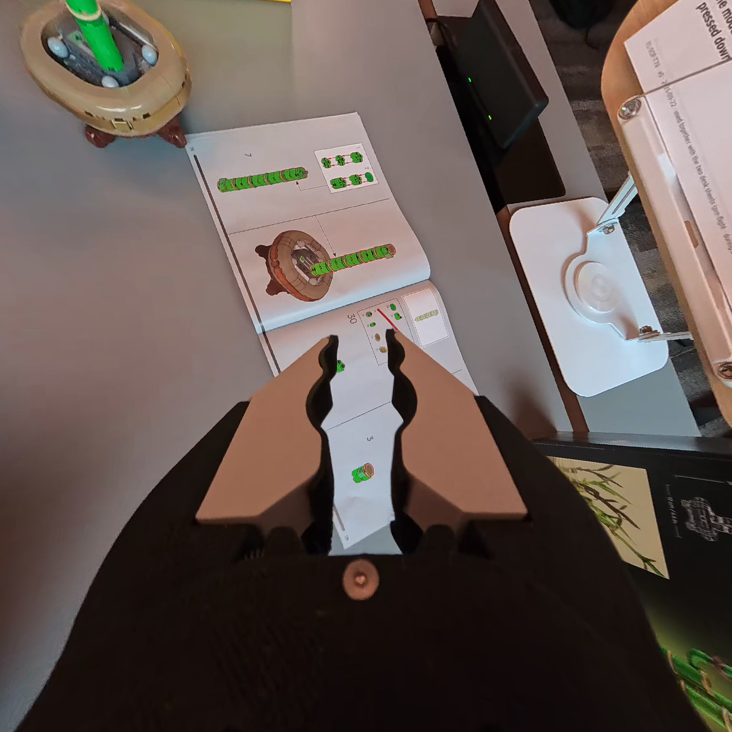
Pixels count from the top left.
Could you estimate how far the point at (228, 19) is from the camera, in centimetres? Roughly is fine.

~31 centimetres

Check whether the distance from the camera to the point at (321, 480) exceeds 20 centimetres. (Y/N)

N

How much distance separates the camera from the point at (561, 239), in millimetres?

~364 millimetres

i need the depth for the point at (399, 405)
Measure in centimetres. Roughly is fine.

~11 centimetres

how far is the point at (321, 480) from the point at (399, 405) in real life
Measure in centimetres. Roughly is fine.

~5 centimetres

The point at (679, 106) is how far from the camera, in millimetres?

~203 millimetres

